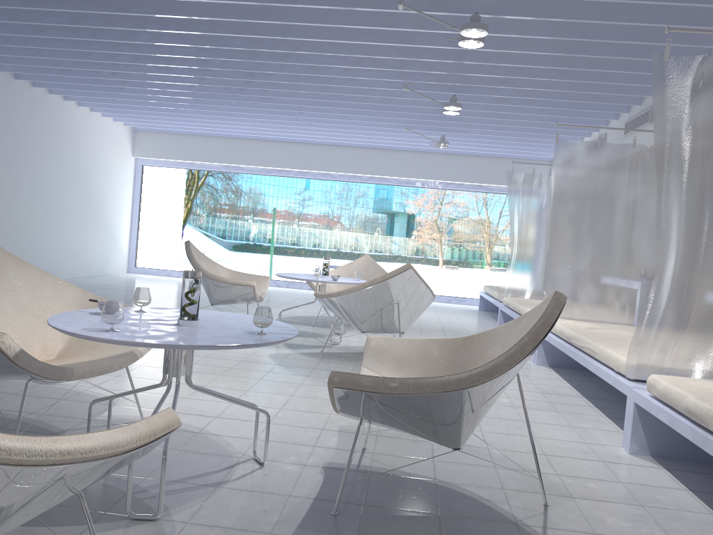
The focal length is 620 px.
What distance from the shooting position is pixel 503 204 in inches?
463

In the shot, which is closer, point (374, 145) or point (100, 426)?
point (100, 426)

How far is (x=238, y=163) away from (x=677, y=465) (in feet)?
28.8

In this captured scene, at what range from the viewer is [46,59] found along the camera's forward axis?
6.59 m

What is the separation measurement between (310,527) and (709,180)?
2.36 meters

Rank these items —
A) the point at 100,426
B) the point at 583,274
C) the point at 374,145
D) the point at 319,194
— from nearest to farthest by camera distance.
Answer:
the point at 100,426 < the point at 583,274 < the point at 374,145 < the point at 319,194

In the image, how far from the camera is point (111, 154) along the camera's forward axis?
983cm

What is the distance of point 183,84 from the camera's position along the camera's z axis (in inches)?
283

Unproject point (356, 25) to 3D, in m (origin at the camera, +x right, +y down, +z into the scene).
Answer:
(0.00, -1.78, 4.55)

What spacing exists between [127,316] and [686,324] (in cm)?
245

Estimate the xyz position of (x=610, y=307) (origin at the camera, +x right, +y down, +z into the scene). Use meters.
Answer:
(2.08, 0.33, 5.06)

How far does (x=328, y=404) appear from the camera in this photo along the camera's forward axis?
10.7 feet

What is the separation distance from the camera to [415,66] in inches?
219

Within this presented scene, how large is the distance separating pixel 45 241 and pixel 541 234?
21.1ft

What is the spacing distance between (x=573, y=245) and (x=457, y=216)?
269 inches

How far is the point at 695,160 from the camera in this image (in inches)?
111

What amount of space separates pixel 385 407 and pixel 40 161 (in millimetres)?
7656

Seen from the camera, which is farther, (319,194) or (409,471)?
(319,194)

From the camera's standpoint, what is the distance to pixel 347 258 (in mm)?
12060

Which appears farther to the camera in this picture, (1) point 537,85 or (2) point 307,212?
(2) point 307,212

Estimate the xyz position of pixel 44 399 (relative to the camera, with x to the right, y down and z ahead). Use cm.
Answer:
(-148, 62, 292)

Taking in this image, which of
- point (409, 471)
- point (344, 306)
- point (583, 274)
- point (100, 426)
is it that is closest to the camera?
point (409, 471)

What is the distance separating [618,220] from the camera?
16.5ft
